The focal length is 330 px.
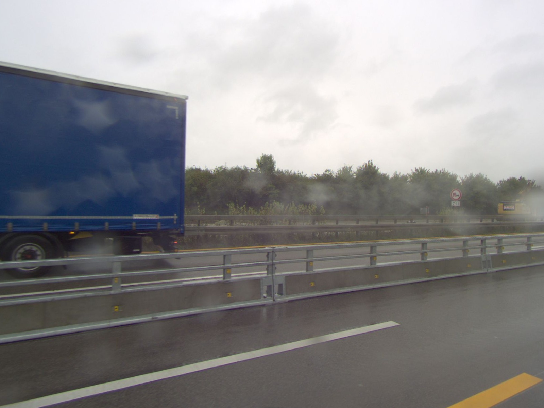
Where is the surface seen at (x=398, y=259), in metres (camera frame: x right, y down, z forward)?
(2.72, 1.15, 7.14)

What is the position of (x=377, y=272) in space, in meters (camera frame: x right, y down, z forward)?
(2.05, 1.27, 6.45)

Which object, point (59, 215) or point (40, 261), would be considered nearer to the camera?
point (40, 261)

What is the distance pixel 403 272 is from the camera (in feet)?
22.4

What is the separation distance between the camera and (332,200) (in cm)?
4638

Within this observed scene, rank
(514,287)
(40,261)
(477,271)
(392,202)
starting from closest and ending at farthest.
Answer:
(40,261) → (477,271) → (514,287) → (392,202)

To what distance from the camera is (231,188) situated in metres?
8.49

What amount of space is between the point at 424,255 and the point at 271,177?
36685 millimetres

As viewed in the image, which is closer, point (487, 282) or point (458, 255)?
point (458, 255)

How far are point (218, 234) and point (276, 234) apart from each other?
574 centimetres

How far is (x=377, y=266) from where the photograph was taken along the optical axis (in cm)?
640

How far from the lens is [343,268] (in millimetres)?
6120

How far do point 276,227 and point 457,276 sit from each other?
7.39 m

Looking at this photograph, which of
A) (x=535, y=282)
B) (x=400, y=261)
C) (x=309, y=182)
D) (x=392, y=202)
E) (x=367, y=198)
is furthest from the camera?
(x=392, y=202)

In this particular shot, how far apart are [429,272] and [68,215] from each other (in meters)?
7.66

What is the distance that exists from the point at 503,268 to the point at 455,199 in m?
14.6

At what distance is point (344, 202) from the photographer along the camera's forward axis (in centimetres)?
4906

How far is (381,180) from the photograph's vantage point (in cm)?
5119

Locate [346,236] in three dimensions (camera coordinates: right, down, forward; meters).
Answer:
(3.54, 1.47, 15.73)

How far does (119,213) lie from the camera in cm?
742

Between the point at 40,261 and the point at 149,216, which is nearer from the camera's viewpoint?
the point at 40,261

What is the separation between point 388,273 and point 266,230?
7.39 metres

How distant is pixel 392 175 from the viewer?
53707 millimetres
